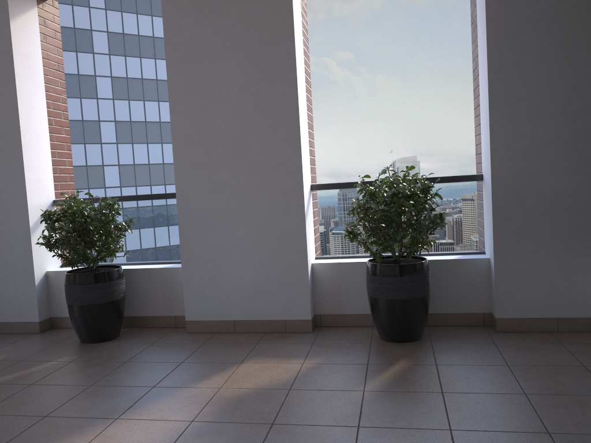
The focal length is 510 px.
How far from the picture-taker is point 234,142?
3815mm

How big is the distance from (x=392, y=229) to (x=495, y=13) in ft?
5.21

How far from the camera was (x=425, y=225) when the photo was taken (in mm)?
3408

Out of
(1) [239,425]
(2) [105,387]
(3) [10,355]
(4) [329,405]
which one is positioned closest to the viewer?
(1) [239,425]

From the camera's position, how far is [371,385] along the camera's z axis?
2770mm

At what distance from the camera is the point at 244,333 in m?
3.90

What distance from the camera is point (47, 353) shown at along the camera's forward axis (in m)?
3.69

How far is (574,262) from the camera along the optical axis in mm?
3433

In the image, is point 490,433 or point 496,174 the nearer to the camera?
point 490,433

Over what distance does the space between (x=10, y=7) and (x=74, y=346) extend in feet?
8.99

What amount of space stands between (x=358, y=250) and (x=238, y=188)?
41.9 inches

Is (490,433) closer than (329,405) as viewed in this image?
Yes

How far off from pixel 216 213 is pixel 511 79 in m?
2.27

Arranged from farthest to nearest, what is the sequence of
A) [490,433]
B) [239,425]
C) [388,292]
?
[388,292], [239,425], [490,433]

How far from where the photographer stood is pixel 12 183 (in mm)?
4204

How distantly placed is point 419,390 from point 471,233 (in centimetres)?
160

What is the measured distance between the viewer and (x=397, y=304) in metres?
3.37

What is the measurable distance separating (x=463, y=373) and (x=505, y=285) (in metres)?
0.93

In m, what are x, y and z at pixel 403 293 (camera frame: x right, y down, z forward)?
(0.71, 0.47, 3.36)

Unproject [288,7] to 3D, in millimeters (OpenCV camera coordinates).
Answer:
(-52, -1528, 3658)

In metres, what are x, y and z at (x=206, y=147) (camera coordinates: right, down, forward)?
(-0.67, -0.56, 3.86)

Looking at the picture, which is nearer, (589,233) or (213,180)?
(589,233)

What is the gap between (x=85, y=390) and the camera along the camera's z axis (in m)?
2.94
